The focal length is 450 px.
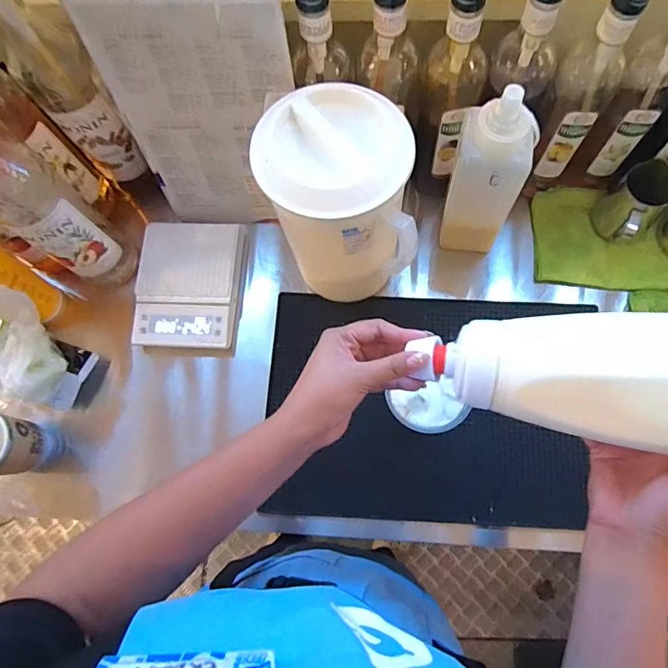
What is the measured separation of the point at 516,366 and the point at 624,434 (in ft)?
0.320

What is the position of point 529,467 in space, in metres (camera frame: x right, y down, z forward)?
(0.247, 0.168, 0.532)

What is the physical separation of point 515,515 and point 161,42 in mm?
646

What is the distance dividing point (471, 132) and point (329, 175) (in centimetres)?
16.2

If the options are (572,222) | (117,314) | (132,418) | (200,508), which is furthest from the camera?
(132,418)

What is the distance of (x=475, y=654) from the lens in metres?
1.126

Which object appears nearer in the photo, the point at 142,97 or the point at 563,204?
the point at 142,97

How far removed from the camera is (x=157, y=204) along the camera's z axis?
0.739 meters

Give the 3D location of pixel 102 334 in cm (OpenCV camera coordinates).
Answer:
(-34.1, 0.4, 70.2)

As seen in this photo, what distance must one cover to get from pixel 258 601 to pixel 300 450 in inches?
4.46

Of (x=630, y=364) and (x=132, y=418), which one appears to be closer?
(x=630, y=364)

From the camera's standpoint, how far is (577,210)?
2.067ft

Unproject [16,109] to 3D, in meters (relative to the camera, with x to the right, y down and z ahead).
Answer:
(-0.349, -0.248, 0.545)

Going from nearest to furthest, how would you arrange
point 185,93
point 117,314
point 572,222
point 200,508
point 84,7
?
point 200,508
point 84,7
point 185,93
point 572,222
point 117,314

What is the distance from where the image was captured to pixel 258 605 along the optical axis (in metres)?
0.254

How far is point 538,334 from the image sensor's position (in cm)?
31.3

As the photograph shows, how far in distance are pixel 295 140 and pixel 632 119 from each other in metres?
0.395

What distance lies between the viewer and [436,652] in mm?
252

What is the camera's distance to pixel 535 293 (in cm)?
97.5

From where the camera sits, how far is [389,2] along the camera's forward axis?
1.439 feet

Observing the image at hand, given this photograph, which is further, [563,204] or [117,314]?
[117,314]

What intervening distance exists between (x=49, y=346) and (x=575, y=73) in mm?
692

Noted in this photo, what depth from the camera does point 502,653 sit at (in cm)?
110.8
